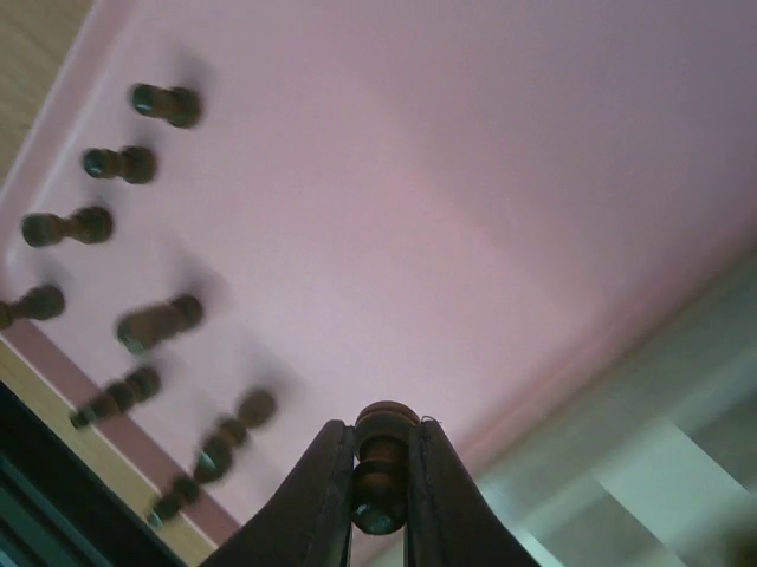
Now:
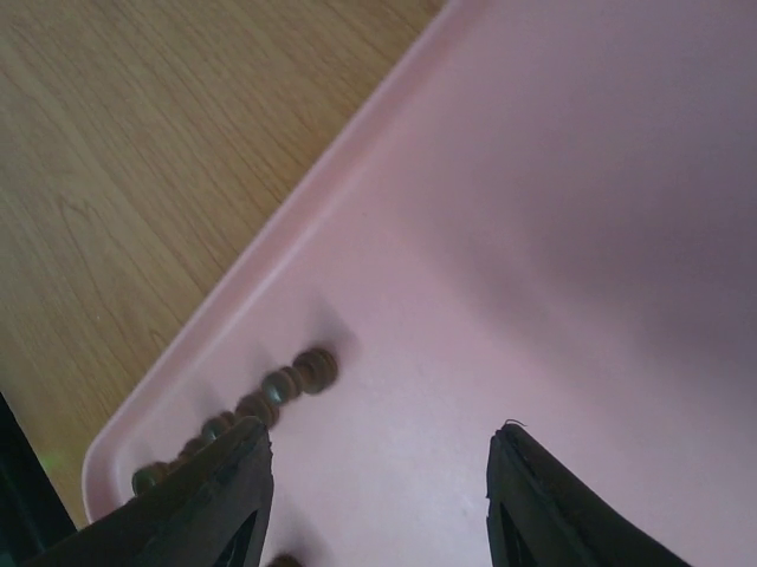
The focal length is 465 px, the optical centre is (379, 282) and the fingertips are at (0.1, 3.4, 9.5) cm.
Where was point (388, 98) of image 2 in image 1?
out of view
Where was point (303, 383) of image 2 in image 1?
[170, 108]
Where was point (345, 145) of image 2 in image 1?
out of view
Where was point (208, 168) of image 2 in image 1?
out of view
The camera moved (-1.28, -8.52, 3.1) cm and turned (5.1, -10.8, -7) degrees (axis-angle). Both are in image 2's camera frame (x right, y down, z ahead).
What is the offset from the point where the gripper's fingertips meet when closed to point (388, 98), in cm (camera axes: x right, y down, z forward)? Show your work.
Match in image 1: out of view, so can't triangulate
Depth: about 13.5 cm
Right of the camera = (x - centre x) * depth / focal length = (388 - 379) * 13.5 / 465 = 0.3 cm
Down from the camera = (y - centre y) * depth / focal length = (98 - 282) * 13.5 / 465 = -5.3 cm
Offset = (right, down, depth) - fingertips = (0.3, -5.3, 13.5) - (0.1, 3.4, 9.5) = (0.2, -8.7, 4.0) cm
If I closed now, would that point be between the fingertips? no
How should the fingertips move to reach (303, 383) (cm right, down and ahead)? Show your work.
Match in image 1: (170, 108)
Lens distortion: small
Without the rotation = (170, 108) rotated by (-5.1, 10.8, 7) degrees = (290, 146)
Disparity in y = 146 - 383 = -237 px
Pixels from centre = 146 - 282 = -136 px
Depth = (focal length * move down - pixels from centre * move ahead) / disparity = (465 * (-8.52) - (-136) * 3.1) / (-237) = (-3961.8 - (-421.6)) / (-237) = -3540.2 / (-237) = 14.9 cm
Right of the camera = (x - centre x) * depth / focal length = (303 - 379) * 14.9 / 465 = -2.4 cm
Down from the camera = (y - centre y) * depth / focal length = (383 - 282) * 14.9 / 465 = 3.2 cm
Offset = (right, down, depth) - fingertips = (-2.4, 3.2, 14.9) - (0.1, 3.4, 9.5) = (-2.5, -0.2, 5.4) cm
If I closed now, would that point be between the fingertips? no
